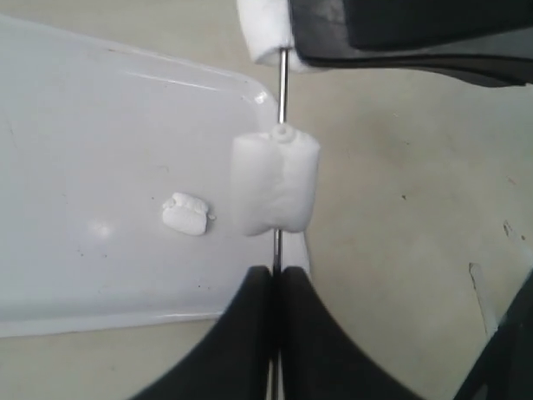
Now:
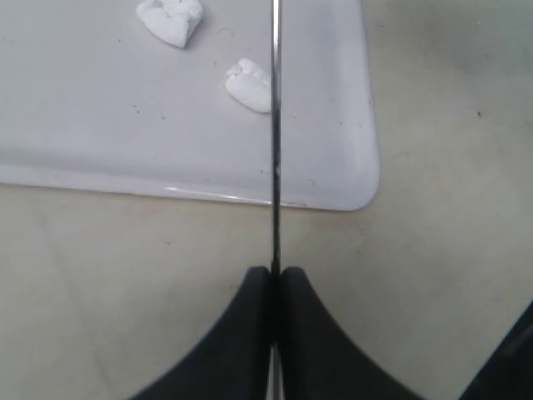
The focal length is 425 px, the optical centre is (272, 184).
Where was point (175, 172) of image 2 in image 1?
[119, 303]
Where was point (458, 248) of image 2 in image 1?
[394, 326]
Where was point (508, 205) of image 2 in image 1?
[440, 276]
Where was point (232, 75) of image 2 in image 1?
[167, 207]
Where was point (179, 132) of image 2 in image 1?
[122, 266]
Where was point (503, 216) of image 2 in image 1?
[436, 288]
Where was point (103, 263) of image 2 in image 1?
[56, 398]
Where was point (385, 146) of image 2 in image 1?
[315, 242]
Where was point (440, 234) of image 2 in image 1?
[375, 316]
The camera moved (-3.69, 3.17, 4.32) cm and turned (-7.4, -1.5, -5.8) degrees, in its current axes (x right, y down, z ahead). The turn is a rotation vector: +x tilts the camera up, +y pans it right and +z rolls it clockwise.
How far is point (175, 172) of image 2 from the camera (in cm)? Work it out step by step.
Same point in image 1: (119, 303)
Lens distortion: small
With the camera's turn undone = (119, 303) rotated by (7.4, 1.5, 5.8) degrees = (127, 230)
Parallax in y = 230 - 172 = 58 px
Pixels from centre = 230 - 184 = 46 px
Depth = (focal length * move down - pixels from centre * move ahead) / parallax = (425 * 3.17 - 46 * 4.32) / 58 = (1347.25 - 198.72) / 58 = 1148.53 / 58 = 19.8 cm
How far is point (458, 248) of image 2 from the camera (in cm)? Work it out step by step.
Same point in image 1: (394, 326)
Lens distortion: small
With the camera's turn undone = (394, 326) rotated by (7.4, 1.5, 5.8) degrees = (390, 280)
Parallax in x = 390 - 458 = -68 px
Pixels from centre = 390 - 272 = 118 px
Depth = (focal length * move right - pixels from centre * move ahead) / parallax = (425 * (-3.69) - 118 * 4.32) / (-68) = (-1568.25 - 509.76) / (-68) = -2078.01 / (-68) = 30.6 cm
